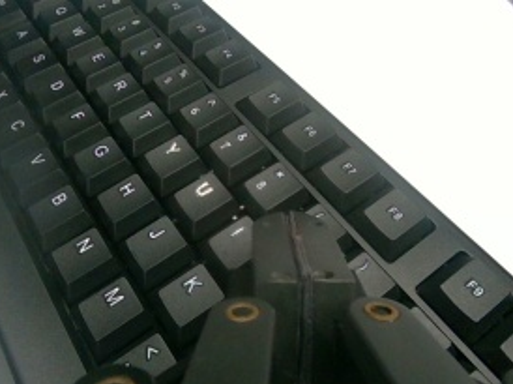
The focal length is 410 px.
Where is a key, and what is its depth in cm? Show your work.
Location: (158, 253)
Endpoints: (132, 269), (180, 237)
Span in the image = √((180 − 132)² + (269 − 237)²) = 58 px
Actual span ≈ 1.6 cm
Distance = focal length × actual span ÷ span in the image = 410 × 1.6 ÷ 58 = 11.3 cm
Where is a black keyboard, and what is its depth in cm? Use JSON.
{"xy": [111, 132], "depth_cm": 14.1}
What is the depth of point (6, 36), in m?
0.162
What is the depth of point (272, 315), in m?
0.067
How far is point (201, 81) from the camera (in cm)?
14.5
